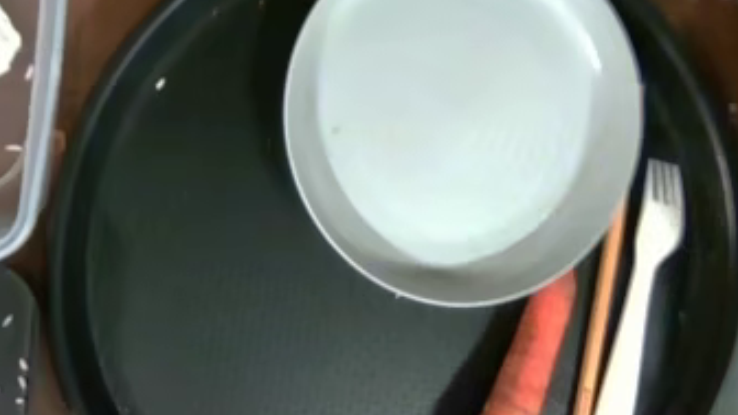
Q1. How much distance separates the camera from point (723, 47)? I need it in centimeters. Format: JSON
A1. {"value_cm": 41.7}

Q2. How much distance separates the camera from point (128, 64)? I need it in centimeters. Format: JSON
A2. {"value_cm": 31.4}

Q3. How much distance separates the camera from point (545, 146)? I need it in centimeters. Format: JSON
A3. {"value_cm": 38.5}

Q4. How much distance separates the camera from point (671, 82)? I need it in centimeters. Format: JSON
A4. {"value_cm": 39.4}

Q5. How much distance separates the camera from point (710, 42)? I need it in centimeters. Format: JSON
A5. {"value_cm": 41.5}

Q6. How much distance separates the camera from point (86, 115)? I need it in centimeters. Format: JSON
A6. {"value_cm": 30.8}

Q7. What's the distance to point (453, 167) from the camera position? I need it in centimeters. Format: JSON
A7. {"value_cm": 37.2}

